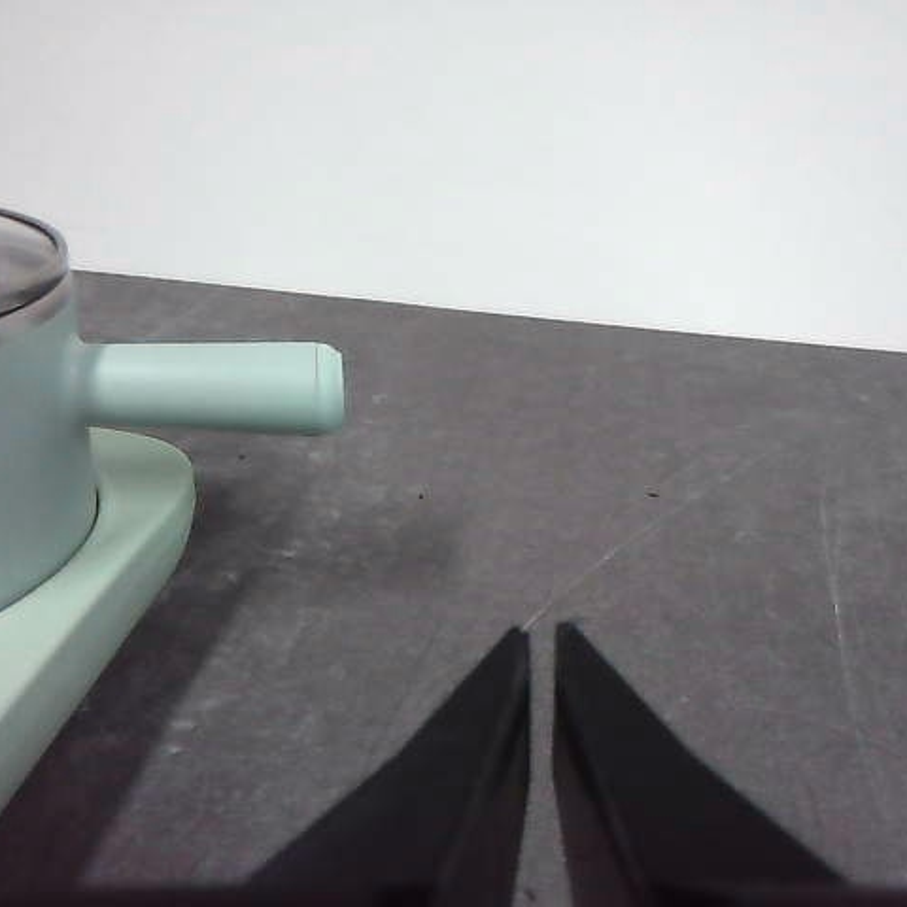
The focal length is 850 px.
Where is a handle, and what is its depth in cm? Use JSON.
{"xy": [282, 388], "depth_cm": 27.6}
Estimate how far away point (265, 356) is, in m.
0.280
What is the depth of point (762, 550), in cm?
42.9
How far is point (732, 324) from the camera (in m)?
0.724
